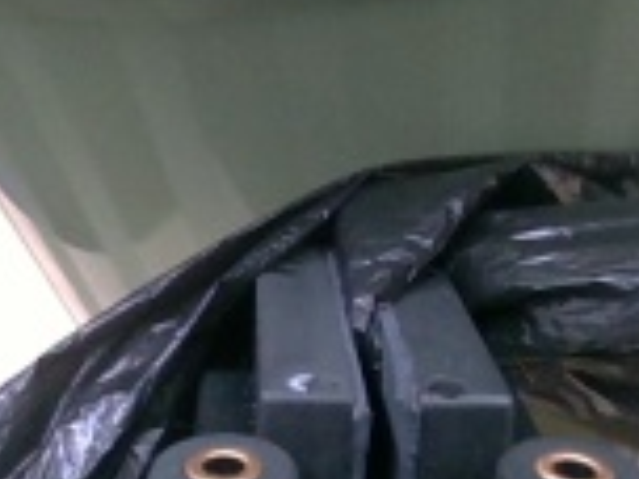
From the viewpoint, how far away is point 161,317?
0.095 meters

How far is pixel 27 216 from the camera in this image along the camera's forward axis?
0.490 ft

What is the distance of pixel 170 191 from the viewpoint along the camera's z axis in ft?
0.437

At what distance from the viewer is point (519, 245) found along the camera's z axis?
0.342ft

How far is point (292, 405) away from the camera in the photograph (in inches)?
3.03

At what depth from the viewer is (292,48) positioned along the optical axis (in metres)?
0.114

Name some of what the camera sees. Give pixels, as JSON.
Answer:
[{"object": "bin wall", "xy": [308, 18]}]

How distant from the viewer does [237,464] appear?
72 mm
